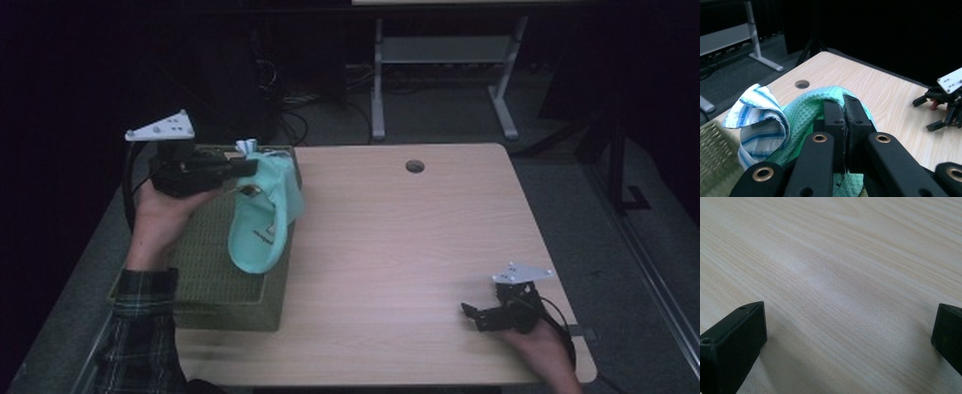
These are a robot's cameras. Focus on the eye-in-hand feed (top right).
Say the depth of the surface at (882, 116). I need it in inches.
Around 20.0 in

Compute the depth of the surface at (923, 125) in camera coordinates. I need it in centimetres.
Around 49.8 cm

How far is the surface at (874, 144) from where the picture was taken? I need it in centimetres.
Around 6.8 cm

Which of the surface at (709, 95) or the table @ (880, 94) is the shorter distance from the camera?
The table @ (880, 94)

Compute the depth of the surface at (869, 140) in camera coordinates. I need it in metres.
Around 0.071 m

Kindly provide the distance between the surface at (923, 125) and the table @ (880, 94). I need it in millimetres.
Around 152 mm

